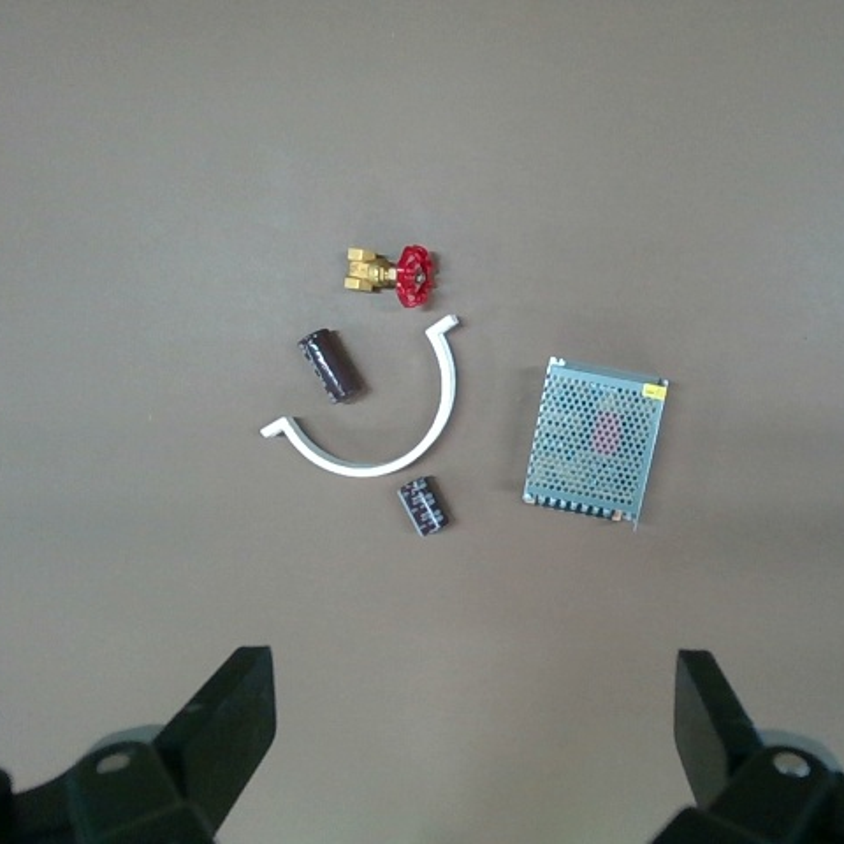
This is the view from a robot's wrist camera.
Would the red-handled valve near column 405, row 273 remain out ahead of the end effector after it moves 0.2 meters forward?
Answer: Yes.
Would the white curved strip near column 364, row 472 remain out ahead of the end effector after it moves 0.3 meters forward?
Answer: Yes.
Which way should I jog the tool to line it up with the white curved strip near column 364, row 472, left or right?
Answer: left
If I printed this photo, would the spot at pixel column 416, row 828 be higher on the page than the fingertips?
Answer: No.
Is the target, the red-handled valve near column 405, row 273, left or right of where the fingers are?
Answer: left
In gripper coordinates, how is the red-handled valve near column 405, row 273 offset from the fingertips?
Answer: Left by 0.081 meters, up by 0.154 meters, forward by 0.402 meters.
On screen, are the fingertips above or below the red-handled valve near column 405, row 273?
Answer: Below.
